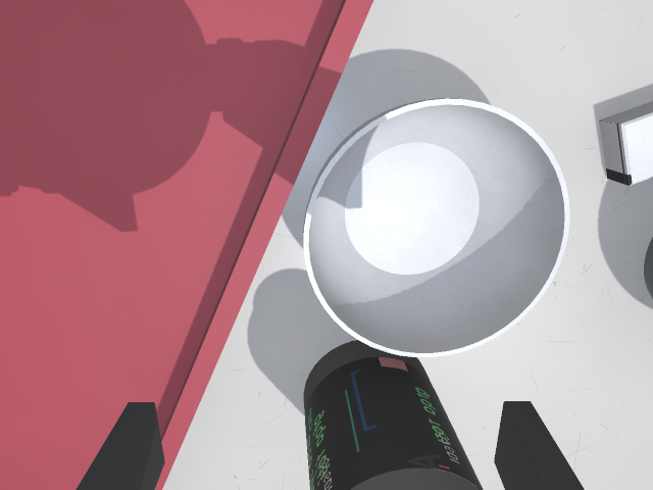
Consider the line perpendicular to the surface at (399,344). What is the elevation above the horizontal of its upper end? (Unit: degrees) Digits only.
3
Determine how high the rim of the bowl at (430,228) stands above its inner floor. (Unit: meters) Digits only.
0.03
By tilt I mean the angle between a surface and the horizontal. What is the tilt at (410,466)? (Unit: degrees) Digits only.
89
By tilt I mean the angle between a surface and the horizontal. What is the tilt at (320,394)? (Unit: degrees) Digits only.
90
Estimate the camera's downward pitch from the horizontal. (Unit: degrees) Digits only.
70
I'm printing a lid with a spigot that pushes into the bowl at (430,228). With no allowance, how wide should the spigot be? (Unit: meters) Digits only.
0.08
